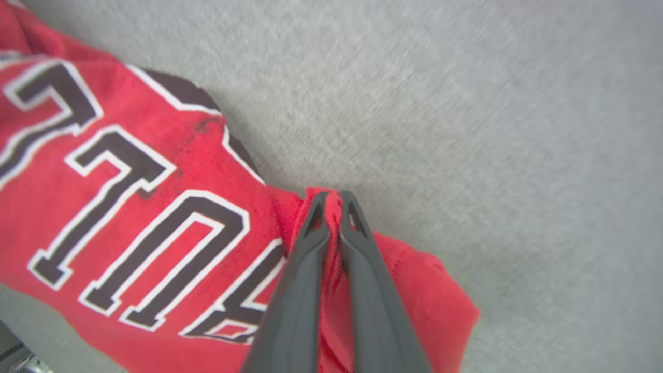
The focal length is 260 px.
Input: farther from camera: point [123, 39] than point [537, 262]? Return JSON.
Output: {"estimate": false}
Input: How far does the camera sit from point [513, 162], in millimetres? Return JSON.
Output: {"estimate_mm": 139}
Input: Can you tell how far point [369, 73] is from the camera, in millimetres? Return JSON.
Output: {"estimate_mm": 131}
Input: Say the depth of point [339, 125]. Answer in millimetres. Return JSON.
Output: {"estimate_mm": 131}
Input: Let me know the depth of point [409, 139]. Answer in millimetres. Return JSON.
Output: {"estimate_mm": 134}
